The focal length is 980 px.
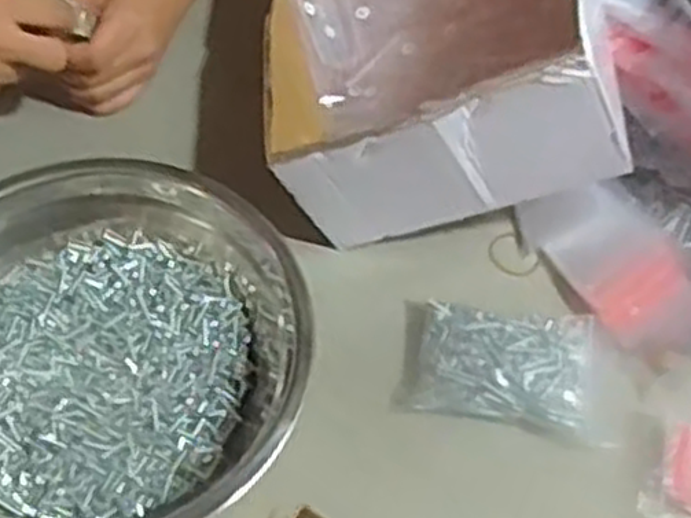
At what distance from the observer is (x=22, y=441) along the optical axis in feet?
1.772

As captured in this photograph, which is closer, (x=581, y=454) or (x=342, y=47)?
(x=581, y=454)

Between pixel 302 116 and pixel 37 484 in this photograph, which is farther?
pixel 302 116

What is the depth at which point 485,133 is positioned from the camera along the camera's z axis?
21.85 inches

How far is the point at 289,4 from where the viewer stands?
26.43 inches

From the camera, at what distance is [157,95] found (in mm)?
732

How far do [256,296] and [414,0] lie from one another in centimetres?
26.2

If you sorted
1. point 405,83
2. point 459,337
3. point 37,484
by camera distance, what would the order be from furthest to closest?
point 405,83
point 459,337
point 37,484

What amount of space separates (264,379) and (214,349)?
36 millimetres

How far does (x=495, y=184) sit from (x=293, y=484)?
0.212m

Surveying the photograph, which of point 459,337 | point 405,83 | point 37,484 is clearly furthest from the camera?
point 405,83

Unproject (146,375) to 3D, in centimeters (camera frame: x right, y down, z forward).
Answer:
(-12.1, 7.1, 58.4)

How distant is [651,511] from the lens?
0.553m

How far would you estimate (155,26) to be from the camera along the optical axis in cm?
70.1

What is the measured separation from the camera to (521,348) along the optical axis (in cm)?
58.6

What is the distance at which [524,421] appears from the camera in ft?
1.897

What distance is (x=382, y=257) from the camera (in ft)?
2.130

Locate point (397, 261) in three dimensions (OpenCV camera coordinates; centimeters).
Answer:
(3.3, 0.2, 64.8)

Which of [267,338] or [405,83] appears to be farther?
[405,83]

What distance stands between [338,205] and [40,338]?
0.203 metres

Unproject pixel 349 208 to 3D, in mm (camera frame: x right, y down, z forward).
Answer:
(2, -31, 608)

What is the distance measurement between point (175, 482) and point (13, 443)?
9.6cm

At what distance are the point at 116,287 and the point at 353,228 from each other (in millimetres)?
157
